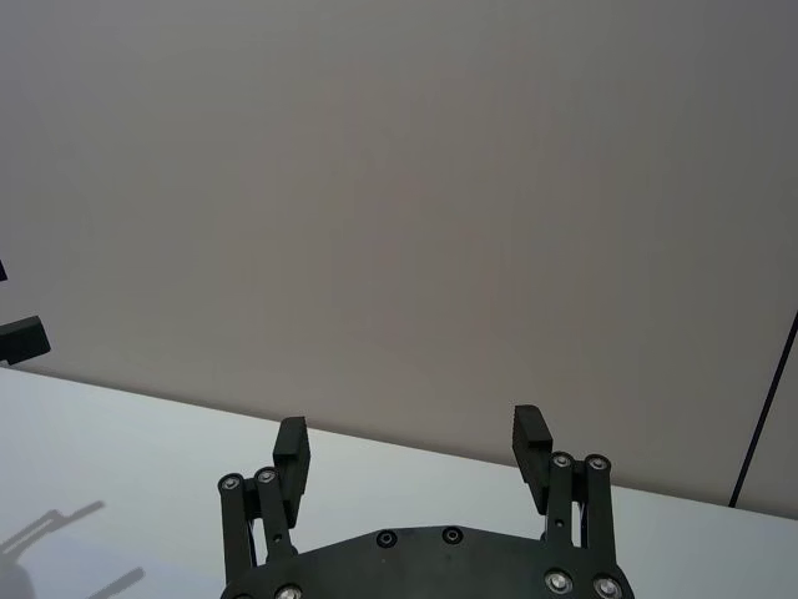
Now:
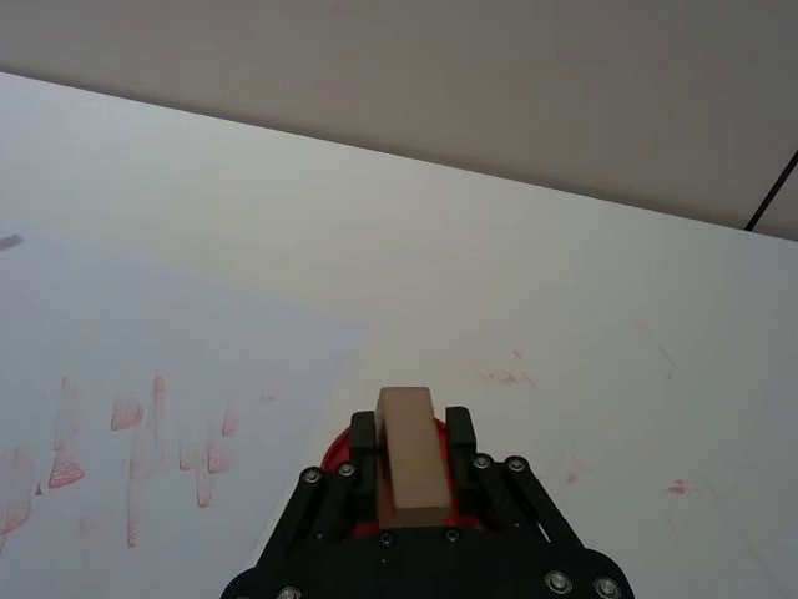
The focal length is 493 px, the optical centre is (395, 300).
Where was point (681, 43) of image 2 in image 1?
[641, 380]
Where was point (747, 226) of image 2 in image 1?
[730, 503]
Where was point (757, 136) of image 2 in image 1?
[715, 439]
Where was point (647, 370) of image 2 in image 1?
out of view
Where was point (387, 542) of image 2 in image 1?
on the gripper
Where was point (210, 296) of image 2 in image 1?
out of view
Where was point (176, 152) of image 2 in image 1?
[253, 463]
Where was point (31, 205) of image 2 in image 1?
[144, 530]
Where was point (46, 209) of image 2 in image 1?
[156, 533]
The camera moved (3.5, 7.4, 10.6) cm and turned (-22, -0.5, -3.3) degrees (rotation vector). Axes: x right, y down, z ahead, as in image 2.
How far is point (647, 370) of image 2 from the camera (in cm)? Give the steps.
In image 1: out of view, so can't triangulate
Depth by eye ≈ 25.0 cm
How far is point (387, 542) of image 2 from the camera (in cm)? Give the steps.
In image 1: it moves with the camera, so can't triangulate
Depth by eye ≈ 10.8 cm
